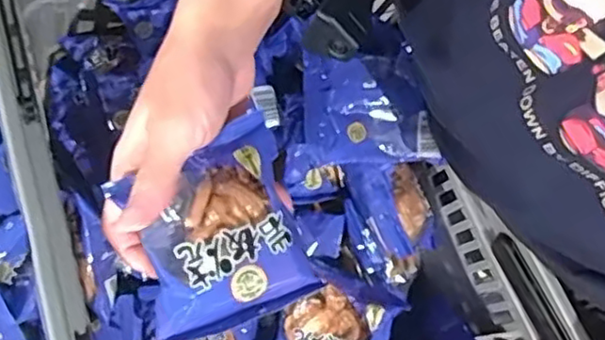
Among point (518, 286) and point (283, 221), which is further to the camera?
point (518, 286)

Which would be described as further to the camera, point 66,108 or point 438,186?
point 66,108

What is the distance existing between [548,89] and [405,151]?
6.90 inches

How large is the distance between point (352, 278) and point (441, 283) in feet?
0.282

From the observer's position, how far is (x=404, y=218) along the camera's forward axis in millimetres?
467

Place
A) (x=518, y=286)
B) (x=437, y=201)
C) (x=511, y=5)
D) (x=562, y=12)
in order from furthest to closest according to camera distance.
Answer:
(x=437, y=201) > (x=518, y=286) > (x=511, y=5) > (x=562, y=12)

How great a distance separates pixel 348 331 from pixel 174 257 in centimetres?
19.1

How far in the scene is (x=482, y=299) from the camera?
48.2 cm

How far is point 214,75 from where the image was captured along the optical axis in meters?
0.323

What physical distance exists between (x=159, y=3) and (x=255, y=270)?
0.791 feet

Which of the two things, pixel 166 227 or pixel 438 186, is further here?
pixel 438 186

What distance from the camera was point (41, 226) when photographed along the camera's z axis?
336 mm

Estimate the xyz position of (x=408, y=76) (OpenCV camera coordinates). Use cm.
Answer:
(7.5, -6.5, 45.6)

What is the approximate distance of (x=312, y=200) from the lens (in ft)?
1.606

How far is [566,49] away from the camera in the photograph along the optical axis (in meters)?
0.268

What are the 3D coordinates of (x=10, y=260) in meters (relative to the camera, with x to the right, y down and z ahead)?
(-0.242, 0.075, 0.536)

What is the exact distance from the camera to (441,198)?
19.30 inches

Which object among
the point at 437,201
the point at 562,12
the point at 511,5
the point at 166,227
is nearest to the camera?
the point at 562,12

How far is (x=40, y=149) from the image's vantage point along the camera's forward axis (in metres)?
0.358

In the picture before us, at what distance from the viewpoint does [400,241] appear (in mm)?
441

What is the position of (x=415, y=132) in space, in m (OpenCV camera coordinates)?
(0.079, -0.027, 0.458)

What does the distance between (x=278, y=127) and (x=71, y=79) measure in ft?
0.628
